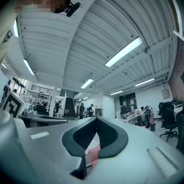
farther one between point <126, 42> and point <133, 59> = Point <133, 59>
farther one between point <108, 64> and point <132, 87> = Point <132, 87>
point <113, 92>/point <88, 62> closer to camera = Point <88, 62>
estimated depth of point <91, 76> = 2.9 meters
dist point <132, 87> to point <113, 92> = 1.6 meters
